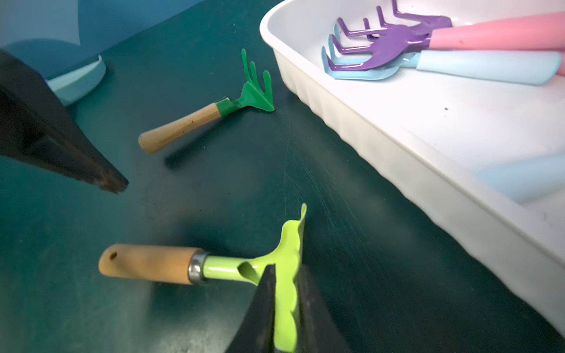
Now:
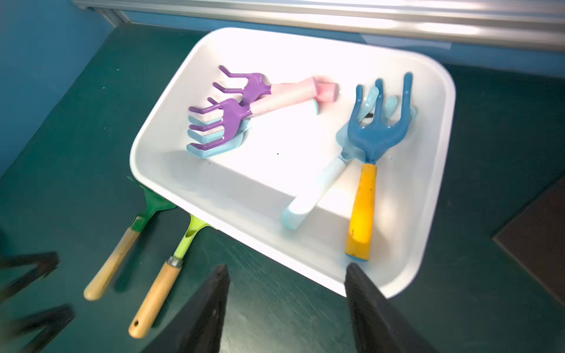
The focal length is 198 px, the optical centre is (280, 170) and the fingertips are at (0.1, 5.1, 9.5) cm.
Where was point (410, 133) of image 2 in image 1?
out of view
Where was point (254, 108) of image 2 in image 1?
[437, 37]
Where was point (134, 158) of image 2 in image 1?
[268, 21]
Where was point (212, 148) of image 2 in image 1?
[344, 70]
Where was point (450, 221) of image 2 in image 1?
out of view
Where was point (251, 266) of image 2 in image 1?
[348, 232]
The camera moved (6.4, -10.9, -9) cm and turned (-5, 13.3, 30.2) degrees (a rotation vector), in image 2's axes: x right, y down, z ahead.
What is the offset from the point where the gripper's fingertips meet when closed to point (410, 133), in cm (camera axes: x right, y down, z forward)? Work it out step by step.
Same point in image 1: out of view, so can't triangulate
Depth ≈ 26.2 cm
Right of the camera ≈ 17.1 cm
Down from the camera ≈ -4.6 cm
From the fingertips = (right, down, depth) - fingertips = (17.1, -4.6, 26.2) - (0.1, 5.1, 9.5) = (17.0, -9.7, 16.7) cm
Between the fingers? no
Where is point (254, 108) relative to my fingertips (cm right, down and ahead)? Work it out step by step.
Same point in image 1: (437, 37)
Lens distortion: small
With the camera's turn undone = (437, 37) rotated by (5, -13.3, -30.2) degrees = (298, -23)
Shift in y = -23 - 108 = -131 px
Pixels from centre = -23 - 170 = -193 px
Depth = (focal length · move down - pixels from centre · move ahead) / shift = (198 · (-10.9) - (-193) · (-9)) / (-131) = (-2158.2 - 1737) / (-131) = -3895.2 / (-131) = 29.7 cm
Right of the camera ≈ -4.0 cm
Down from the camera ≈ -8.7 cm
From the fingertips = (right, down, depth) - fingertips = (-4.0, -8.7, 29.7) - (0.1, 5.1, 9.5) = (-4.1, -13.8, 20.2) cm
Between the fingers? no
